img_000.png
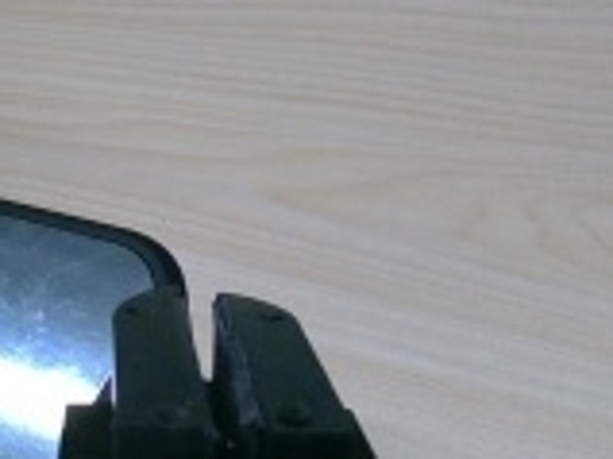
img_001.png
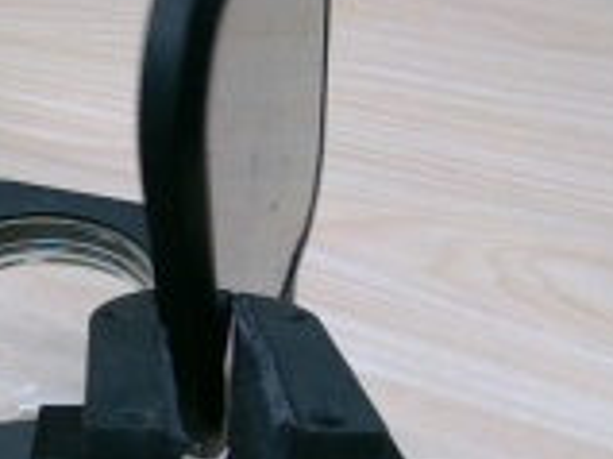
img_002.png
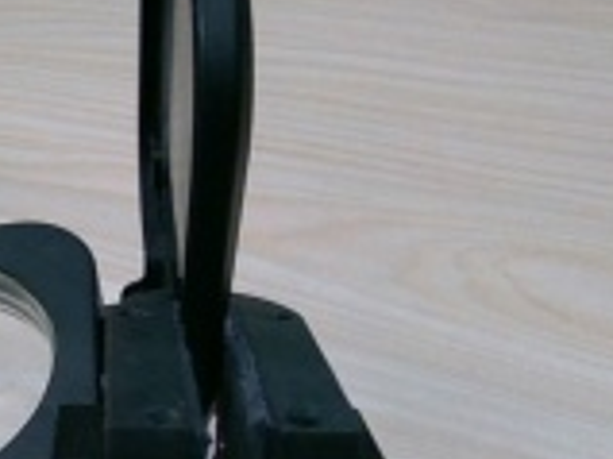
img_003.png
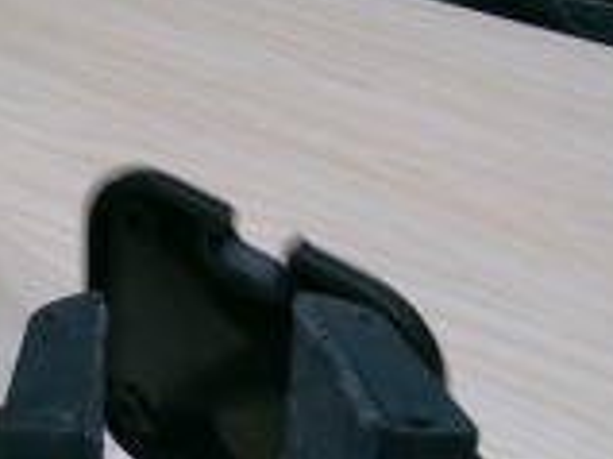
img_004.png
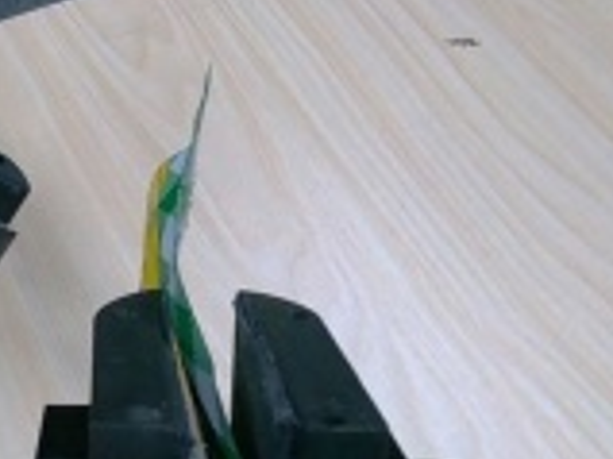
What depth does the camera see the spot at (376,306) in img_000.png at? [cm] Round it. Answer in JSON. {"result_cm": 24}
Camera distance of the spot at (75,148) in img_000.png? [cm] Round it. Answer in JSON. {"result_cm": 30}
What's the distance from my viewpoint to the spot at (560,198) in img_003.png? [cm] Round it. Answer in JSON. {"result_cm": 42}
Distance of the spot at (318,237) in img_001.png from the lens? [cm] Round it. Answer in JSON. {"result_cm": 30}
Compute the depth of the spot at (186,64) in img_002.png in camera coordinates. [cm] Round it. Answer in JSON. {"result_cm": 9}
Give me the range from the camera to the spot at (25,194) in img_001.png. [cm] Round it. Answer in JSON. {"result_cm": 17}
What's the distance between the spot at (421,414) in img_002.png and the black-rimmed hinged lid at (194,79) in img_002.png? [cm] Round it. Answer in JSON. {"result_cm": 17}
